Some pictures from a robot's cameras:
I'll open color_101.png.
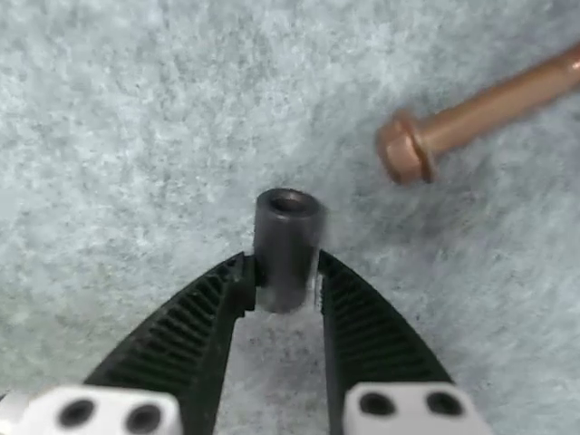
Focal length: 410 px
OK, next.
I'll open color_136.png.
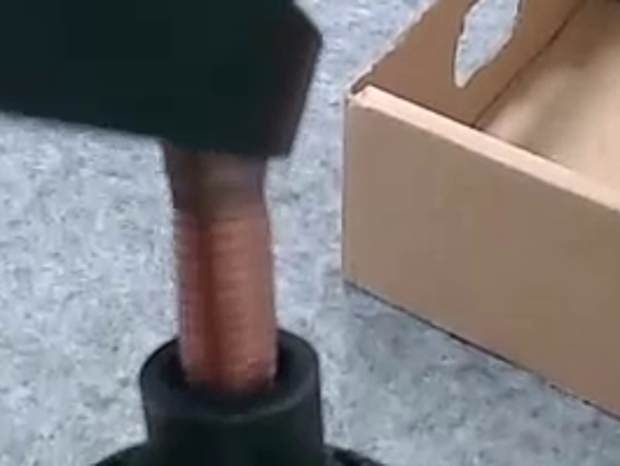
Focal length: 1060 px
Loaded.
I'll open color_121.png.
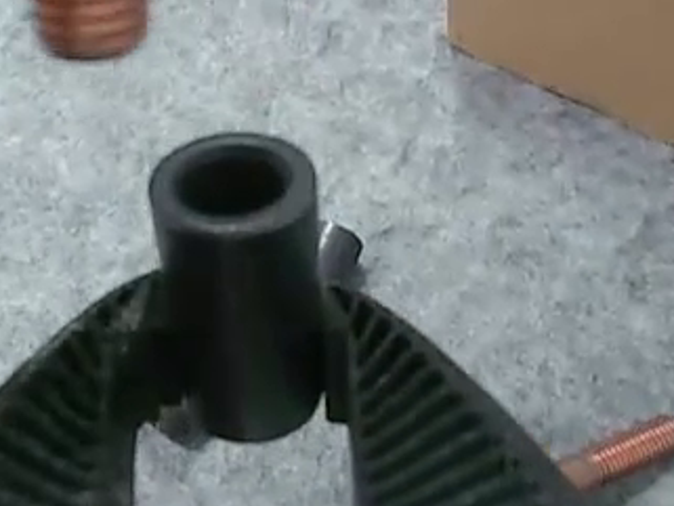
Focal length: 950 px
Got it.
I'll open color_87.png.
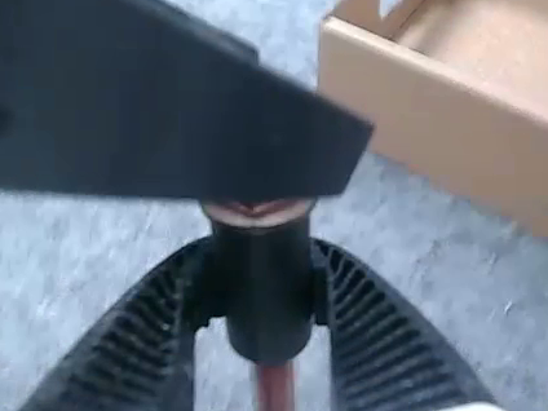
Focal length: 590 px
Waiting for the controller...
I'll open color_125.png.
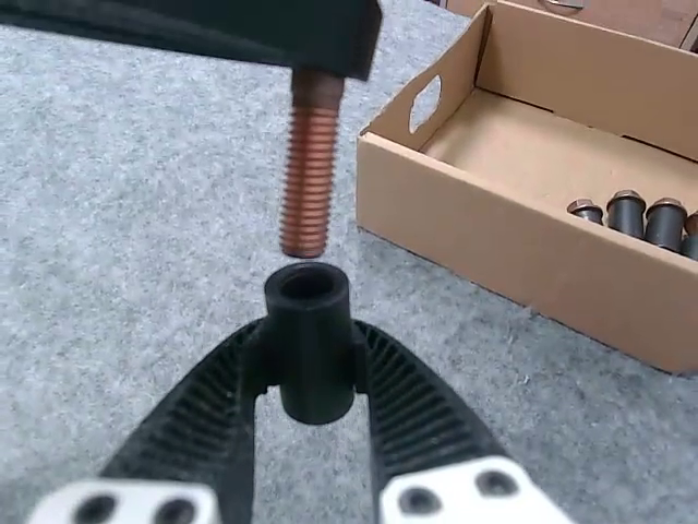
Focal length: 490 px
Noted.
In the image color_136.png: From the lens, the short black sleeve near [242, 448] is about 10.9 cm away.
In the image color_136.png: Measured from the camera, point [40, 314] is 29.1 cm away.
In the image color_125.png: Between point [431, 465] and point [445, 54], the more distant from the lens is point [445, 54].
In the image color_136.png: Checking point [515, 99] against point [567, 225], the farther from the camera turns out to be point [515, 99].
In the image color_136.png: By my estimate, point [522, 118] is 35.2 cm from the camera.
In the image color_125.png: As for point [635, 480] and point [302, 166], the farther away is point [635, 480].
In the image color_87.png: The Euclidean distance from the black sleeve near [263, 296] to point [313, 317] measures 1.6 cm.
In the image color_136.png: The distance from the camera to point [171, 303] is 29.1 cm.
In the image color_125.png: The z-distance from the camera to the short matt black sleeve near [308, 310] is 10.8 cm.
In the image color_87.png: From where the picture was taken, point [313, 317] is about 12.8 cm away.
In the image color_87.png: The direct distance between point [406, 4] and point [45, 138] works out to 30.6 cm.
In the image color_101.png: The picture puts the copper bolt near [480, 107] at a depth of 10.0 cm.
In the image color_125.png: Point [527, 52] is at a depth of 35.2 cm.
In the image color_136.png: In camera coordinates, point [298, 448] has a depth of 11.2 cm.
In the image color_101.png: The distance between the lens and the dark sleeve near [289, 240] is 11.1 cm.
